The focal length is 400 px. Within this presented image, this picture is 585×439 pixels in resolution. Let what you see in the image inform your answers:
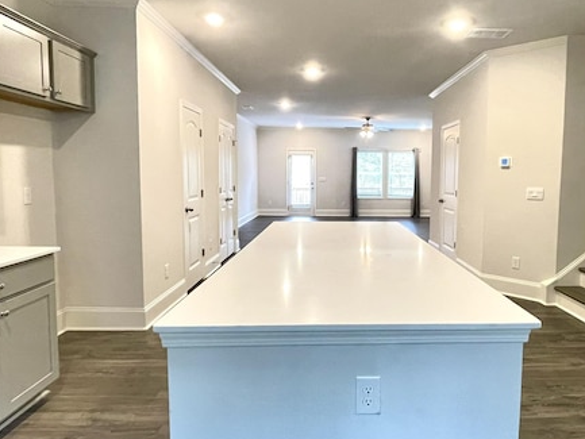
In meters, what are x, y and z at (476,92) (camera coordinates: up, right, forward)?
(1.51, 2.18, 4.63)

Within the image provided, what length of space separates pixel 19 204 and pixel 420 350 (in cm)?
300

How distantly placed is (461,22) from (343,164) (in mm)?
8196

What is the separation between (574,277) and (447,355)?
3.73 m

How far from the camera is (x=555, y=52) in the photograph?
3.79 metres

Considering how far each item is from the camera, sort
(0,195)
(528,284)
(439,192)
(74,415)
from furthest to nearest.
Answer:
(439,192), (528,284), (0,195), (74,415)

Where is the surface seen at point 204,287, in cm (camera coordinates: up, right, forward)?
(-24, -31, 143)

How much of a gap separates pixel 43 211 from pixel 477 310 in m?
3.21

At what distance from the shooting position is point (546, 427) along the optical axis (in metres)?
2.11

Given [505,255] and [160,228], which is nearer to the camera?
[160,228]

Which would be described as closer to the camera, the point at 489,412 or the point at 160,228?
the point at 489,412

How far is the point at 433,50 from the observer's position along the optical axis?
4.16 m

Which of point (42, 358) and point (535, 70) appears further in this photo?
point (535, 70)

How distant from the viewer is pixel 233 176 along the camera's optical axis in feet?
21.5

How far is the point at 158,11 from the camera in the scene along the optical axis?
10.8 ft

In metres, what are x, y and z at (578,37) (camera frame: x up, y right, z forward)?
(1.74, 2.73, 3.69)

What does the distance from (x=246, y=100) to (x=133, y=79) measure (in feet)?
14.2

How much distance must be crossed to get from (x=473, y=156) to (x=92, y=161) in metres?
4.07

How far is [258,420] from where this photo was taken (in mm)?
1175

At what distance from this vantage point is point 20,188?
9.75 feet

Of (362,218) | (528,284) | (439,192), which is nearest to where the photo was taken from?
(528,284)

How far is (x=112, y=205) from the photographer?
3.28 m

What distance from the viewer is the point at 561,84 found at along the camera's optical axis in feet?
12.4
